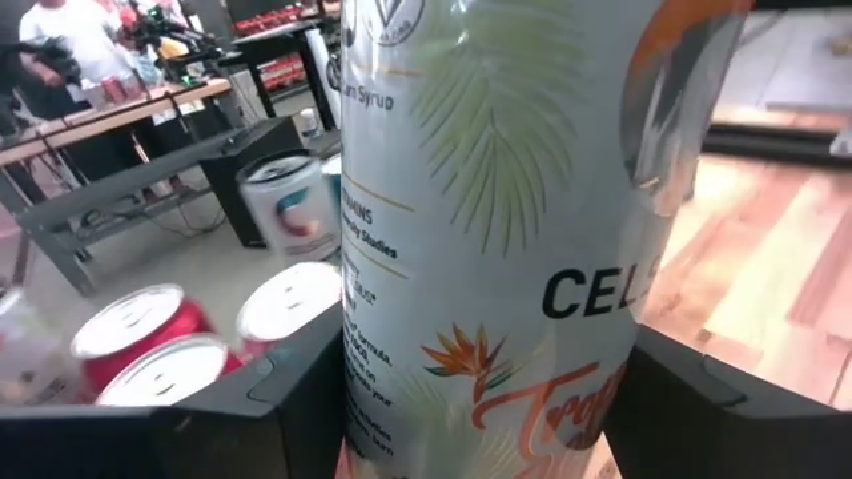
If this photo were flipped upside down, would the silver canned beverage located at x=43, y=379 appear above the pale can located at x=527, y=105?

Yes

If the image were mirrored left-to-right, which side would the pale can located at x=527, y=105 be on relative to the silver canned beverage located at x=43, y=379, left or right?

Left

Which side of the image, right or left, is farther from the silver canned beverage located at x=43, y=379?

Right

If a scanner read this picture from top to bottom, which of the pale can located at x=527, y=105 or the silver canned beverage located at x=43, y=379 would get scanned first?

The pale can

